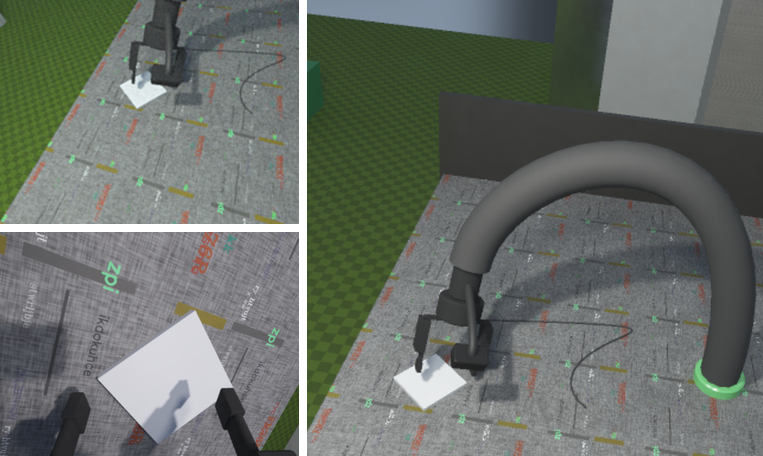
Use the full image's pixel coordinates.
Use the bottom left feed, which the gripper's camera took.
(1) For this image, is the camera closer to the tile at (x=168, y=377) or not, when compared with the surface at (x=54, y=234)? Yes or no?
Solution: No.
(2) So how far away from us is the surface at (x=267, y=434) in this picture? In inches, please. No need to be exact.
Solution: 8 in.
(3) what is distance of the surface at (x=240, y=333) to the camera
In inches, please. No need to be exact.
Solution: 6 in.
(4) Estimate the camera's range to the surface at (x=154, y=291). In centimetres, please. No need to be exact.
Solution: 12 cm.
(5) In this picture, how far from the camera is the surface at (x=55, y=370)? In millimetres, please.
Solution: 122 mm.
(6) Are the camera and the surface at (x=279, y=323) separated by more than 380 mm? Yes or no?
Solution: No.
